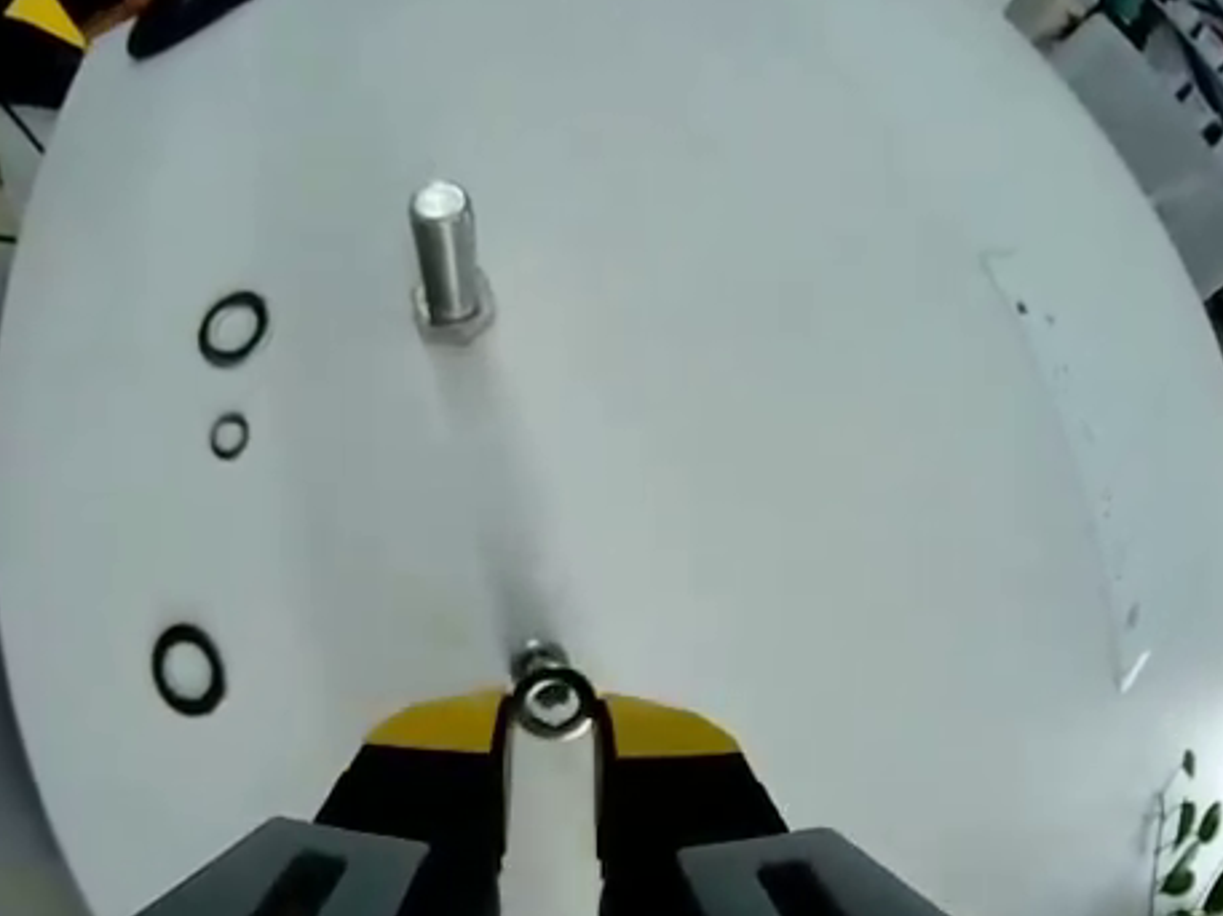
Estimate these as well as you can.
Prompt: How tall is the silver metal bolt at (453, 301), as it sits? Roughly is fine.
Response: approximately 6 centimeters

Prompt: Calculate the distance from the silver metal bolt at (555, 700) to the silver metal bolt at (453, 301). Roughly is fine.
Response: approximately 13 centimeters

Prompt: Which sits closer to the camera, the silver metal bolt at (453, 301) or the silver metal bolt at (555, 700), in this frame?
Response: the silver metal bolt at (555, 700)

